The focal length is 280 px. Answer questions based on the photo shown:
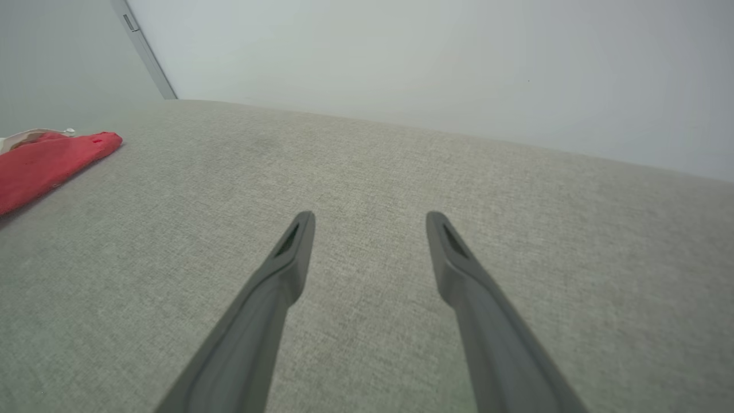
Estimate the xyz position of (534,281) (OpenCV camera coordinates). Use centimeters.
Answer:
(9.0, 4.2, 14.6)

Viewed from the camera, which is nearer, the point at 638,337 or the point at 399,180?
the point at 638,337

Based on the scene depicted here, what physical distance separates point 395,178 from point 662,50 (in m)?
0.341

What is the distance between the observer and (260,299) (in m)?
0.071

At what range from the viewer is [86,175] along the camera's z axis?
273 mm

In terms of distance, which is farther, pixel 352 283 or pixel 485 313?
pixel 352 283

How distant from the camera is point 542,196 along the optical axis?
19.8cm

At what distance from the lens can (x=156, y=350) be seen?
135 mm

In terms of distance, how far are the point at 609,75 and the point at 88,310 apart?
0.529 metres

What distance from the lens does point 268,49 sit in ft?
1.685

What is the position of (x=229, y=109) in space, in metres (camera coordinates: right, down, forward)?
(-0.192, -0.132, 0.390)

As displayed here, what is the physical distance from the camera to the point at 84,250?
0.627ft

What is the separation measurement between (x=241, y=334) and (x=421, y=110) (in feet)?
1.471

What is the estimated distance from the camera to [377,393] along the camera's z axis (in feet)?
0.376

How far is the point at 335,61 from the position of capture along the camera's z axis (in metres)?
0.469

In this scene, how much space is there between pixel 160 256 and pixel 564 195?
0.281 m

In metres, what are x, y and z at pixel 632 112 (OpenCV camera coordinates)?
(0.331, -0.113, 0.331)

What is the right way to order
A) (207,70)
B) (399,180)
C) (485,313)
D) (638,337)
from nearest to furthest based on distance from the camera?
(485,313), (638,337), (399,180), (207,70)

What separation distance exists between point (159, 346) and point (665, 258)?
279mm

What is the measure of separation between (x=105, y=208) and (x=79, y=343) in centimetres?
12.8

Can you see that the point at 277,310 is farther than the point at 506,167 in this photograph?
No

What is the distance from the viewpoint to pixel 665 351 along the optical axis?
0.115 metres

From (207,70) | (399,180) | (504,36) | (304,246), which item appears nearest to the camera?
(304,246)
